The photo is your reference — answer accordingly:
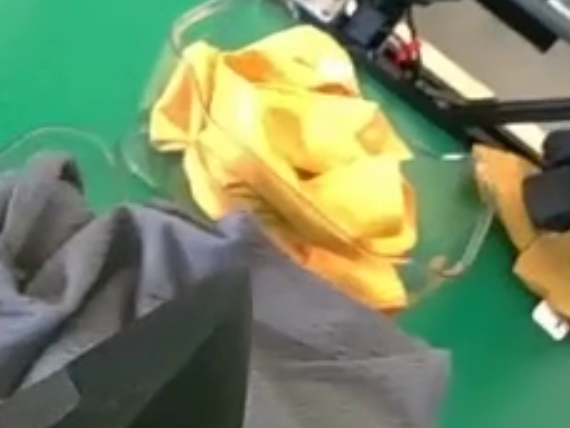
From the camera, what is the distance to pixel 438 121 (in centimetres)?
86.7

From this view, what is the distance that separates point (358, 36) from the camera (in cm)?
86.5

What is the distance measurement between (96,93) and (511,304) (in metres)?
0.40

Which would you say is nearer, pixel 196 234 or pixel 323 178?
pixel 196 234

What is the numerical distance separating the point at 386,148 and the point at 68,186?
261 millimetres

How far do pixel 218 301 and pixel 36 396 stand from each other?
27mm

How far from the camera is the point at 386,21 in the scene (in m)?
0.85

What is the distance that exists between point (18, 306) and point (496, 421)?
41.3 centimetres

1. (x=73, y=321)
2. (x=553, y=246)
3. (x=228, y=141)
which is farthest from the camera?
(x=553, y=246)

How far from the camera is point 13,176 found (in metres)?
0.38

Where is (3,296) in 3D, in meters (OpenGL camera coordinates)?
(-0.107, -0.031, -0.324)

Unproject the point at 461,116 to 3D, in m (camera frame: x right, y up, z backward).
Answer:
(0.194, 0.107, -0.870)

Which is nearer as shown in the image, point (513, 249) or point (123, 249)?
point (123, 249)

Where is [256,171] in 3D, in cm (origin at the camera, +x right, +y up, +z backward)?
(-1.7, 2.8, -53.1)

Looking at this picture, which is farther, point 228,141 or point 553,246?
point 553,246

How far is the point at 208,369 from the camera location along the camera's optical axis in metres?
0.09

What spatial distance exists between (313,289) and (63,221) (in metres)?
0.13

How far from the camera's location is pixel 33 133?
0.55 m

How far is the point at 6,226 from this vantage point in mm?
353

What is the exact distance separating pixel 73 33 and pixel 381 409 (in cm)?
40.0

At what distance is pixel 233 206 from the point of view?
55.2cm

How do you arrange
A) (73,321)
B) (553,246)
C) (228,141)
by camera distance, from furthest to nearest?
(553,246), (228,141), (73,321)

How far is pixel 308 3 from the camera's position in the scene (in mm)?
860
